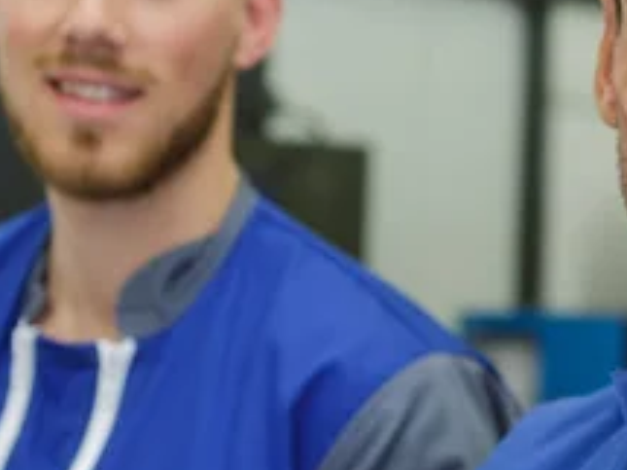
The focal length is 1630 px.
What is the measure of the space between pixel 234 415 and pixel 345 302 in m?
0.13

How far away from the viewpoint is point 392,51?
4.60 meters

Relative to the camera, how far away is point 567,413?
101cm

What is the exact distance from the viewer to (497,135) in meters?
4.90

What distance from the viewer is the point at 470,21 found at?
15.9 ft

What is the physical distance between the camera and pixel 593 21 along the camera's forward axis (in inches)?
203

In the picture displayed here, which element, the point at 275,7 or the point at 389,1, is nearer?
the point at 275,7

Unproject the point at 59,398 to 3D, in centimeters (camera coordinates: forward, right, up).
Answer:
(128, -20, -13)

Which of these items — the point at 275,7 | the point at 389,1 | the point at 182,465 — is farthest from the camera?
the point at 389,1

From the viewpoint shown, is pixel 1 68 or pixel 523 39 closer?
pixel 1 68

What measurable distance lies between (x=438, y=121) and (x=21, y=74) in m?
3.46

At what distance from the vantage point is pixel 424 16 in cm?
470

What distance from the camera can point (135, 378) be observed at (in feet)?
4.10

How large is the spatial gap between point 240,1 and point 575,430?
53 cm

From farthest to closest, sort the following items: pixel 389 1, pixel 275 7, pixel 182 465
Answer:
pixel 389 1 → pixel 275 7 → pixel 182 465

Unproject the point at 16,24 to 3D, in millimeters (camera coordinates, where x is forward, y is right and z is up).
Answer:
(1313, -232, 164)

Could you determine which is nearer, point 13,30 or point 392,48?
point 13,30

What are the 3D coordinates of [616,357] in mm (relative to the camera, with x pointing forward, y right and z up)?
(3871, 727, -293)

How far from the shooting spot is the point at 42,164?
1.31 meters

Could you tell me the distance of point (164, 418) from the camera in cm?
122

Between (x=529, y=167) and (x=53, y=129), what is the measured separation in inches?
148

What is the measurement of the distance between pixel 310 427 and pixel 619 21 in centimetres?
43

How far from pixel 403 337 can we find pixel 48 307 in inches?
13.0
